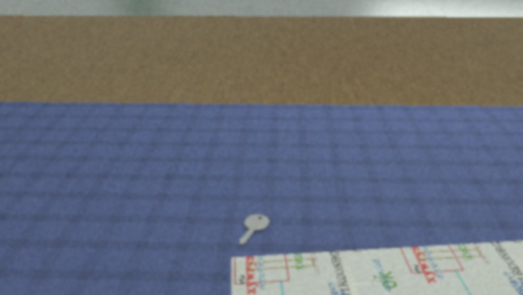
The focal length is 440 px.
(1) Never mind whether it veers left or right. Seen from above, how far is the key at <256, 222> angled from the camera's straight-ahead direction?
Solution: 18°
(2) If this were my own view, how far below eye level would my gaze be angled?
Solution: 29°
